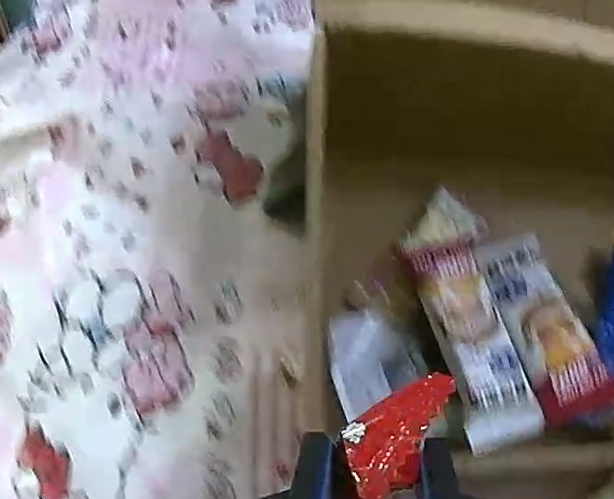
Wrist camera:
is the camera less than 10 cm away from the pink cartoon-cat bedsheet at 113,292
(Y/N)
N

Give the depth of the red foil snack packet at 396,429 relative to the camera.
~11.3 cm

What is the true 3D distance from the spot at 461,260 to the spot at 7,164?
~33.0 cm

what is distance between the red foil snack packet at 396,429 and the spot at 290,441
~16.2 cm

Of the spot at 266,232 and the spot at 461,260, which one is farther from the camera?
the spot at 266,232

